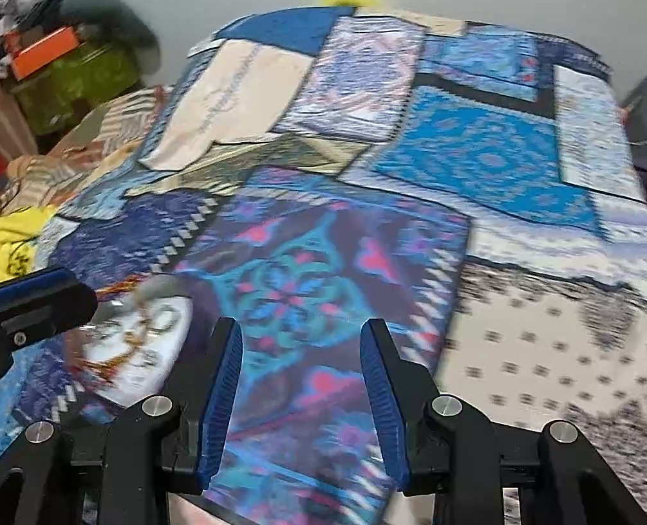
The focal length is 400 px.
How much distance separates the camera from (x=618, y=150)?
1.453 feet

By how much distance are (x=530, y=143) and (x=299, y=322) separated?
41.6 centimetres

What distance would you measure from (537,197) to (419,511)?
0.344 m

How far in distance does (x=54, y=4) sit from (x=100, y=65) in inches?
13.99

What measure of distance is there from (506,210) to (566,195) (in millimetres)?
115

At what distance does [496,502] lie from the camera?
54 millimetres

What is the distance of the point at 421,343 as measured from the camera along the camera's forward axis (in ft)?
0.750

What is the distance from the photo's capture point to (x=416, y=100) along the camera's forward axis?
1.736 feet

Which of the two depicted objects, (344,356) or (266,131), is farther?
(266,131)

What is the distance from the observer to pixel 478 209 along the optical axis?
1.121 feet

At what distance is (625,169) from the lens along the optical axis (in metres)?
0.422

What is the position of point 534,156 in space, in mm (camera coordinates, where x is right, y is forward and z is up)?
(275, 451, 131)

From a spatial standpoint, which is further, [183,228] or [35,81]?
[35,81]

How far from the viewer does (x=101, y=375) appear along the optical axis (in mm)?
216

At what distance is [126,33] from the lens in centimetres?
132.0

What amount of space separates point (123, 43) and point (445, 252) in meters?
1.764

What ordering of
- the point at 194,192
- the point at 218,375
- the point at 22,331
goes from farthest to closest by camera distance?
1. the point at 194,192
2. the point at 22,331
3. the point at 218,375

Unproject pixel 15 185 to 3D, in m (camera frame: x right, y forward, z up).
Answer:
(-0.798, 0.793, 0.187)

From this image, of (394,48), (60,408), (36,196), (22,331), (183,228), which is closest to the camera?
(22,331)

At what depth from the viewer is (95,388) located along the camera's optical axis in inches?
8.20

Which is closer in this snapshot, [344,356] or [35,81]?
[344,356]

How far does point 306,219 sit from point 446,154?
0.252 metres

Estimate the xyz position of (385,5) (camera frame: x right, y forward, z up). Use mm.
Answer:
(232, 1165, 887)
